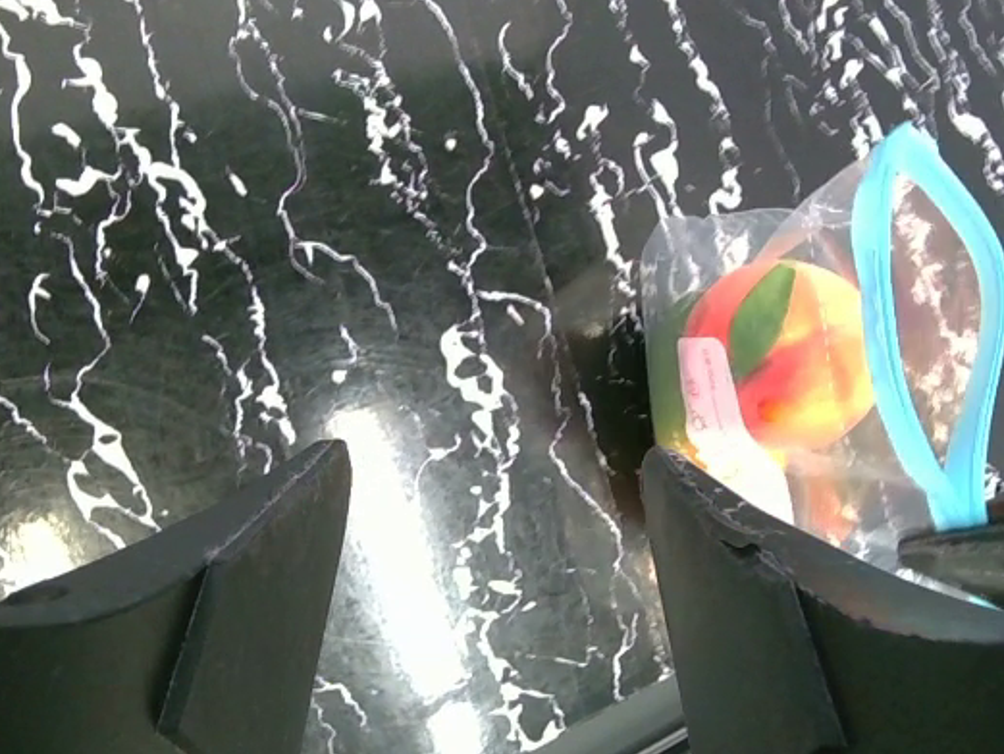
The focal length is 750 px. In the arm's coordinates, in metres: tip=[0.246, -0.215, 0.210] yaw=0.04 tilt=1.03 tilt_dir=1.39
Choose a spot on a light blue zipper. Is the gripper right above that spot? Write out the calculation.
Light blue zipper: at (968, 506)
Going straight down, the gripper lands at: (340, 461)
Offset right in the picture ≈ 0.173 m
Offset up in the picture ≈ -0.012 m
Picture right, in the arm's axes = (cos(yaw), sin(yaw)) = (cos(0.04), sin(0.04)) = (0.999, 0.040)
Picture up, in the arm's axes = (-sin(yaw), cos(yaw)) = (-0.040, 0.999)
Move = offset right × picture right + offset up × picture up = 0.173 × (0.999, 0.040) + (-0.012) × (-0.040, 0.999) = (0.173, -0.005) m
Goal = tip + move = (0.246, -0.215) + (0.173, -0.005) = (0.419, -0.220) m
Length of the move = √(0.173² + (-0.005)²) = 0.173 m
Lined up (within 0.02 m)? 0.173 ≥ 0.02, so no
